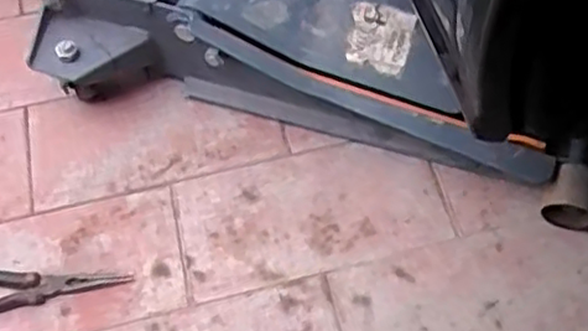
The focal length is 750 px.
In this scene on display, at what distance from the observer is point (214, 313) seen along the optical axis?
31.55 inches

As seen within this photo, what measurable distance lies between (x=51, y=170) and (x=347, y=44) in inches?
14.66

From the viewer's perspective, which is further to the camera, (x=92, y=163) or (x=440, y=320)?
(x=92, y=163)

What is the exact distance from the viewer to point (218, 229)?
0.843 metres

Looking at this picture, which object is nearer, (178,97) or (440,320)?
(440,320)

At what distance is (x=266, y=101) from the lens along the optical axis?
0.881 m

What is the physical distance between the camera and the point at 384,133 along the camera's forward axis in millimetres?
879

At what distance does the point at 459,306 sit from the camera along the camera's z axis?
0.789 metres

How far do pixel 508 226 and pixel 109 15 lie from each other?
1.675 feet

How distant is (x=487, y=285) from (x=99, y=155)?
0.463 m

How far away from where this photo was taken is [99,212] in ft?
2.809

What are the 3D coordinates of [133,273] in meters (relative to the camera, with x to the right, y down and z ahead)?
(-0.173, 0.115, 0.825)

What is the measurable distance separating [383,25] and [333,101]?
11.5 centimetres

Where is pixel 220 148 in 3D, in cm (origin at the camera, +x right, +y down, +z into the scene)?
(-8.6, -2.1, 88.6)

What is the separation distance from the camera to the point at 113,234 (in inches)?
33.21

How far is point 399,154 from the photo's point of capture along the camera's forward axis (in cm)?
87.4

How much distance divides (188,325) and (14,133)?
308mm

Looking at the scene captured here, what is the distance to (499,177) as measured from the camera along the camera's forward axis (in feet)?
2.765

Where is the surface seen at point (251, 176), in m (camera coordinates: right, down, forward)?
(-0.048, 0.012, 0.868)

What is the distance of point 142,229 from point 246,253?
119mm

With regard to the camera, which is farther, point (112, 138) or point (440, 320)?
point (112, 138)
